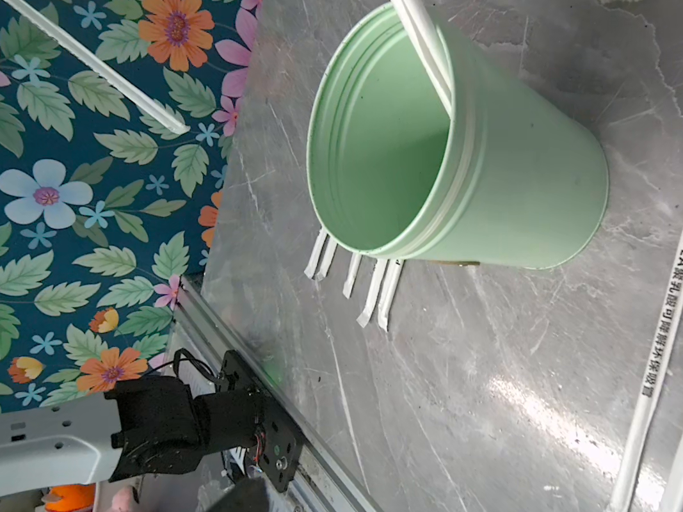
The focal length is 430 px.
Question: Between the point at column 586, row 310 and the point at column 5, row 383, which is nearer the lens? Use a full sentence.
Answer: Between the point at column 5, row 383 and the point at column 586, row 310, the one that comes first in depth is the point at column 586, row 310.

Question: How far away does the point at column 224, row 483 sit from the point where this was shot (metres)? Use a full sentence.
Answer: From the lens, the point at column 224, row 483 is about 0.640m away.

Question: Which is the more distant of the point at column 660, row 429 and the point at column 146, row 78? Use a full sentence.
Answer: When the point at column 660, row 429 and the point at column 146, row 78 are compared by camera distance, the farther is the point at column 146, row 78.

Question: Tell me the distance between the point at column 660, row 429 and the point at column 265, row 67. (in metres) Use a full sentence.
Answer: The vector from the point at column 660, row 429 to the point at column 265, row 67 has a length of 0.620m.

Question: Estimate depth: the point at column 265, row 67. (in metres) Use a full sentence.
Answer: In camera coordinates, the point at column 265, row 67 has a depth of 0.649m.

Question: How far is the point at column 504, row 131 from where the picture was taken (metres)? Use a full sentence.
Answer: The point at column 504, row 131 sits 0.178m from the camera.

